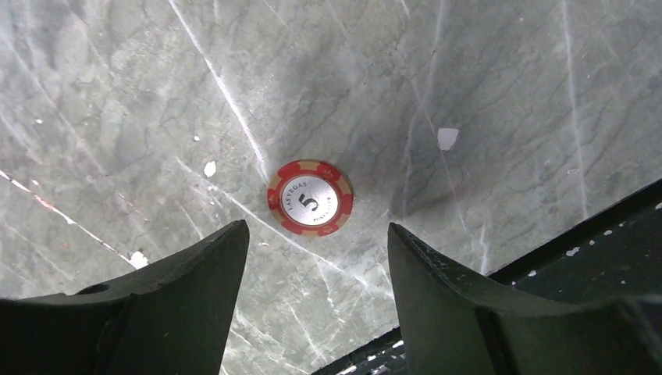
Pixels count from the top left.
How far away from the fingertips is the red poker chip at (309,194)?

17 millimetres

